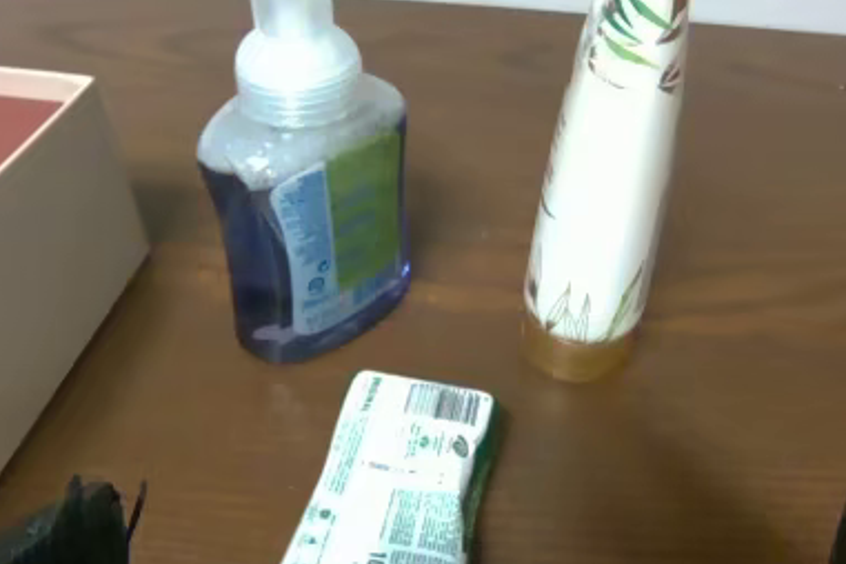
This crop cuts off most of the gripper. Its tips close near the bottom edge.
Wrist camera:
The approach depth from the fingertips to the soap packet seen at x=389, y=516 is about 9.6 centimetres.
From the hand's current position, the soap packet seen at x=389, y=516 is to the left.
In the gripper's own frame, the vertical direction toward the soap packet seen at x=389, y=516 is down.
